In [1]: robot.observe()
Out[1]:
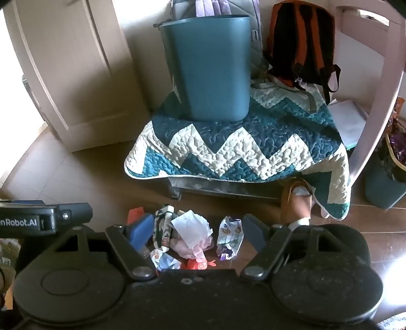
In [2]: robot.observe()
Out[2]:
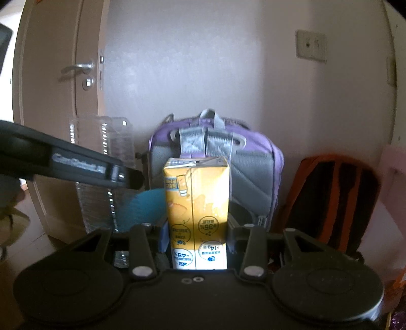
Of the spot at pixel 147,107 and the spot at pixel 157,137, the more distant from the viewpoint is the spot at pixel 147,107.
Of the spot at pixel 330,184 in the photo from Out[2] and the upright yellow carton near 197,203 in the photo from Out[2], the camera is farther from the spot at pixel 330,184 in the photo from Out[2].
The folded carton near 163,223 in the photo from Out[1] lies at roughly 69.5 cm from the camera.
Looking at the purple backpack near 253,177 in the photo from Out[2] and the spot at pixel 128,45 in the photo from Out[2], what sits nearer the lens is the purple backpack near 253,177 in the photo from Out[2].
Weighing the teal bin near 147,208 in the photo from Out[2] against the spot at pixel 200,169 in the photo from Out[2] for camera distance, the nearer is the spot at pixel 200,169 in the photo from Out[2].
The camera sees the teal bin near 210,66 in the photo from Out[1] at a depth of 38.8 cm.
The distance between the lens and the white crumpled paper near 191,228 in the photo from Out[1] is 62.8 cm.
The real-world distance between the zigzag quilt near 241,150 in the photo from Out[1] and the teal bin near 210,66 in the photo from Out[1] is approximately 22.8 cm.
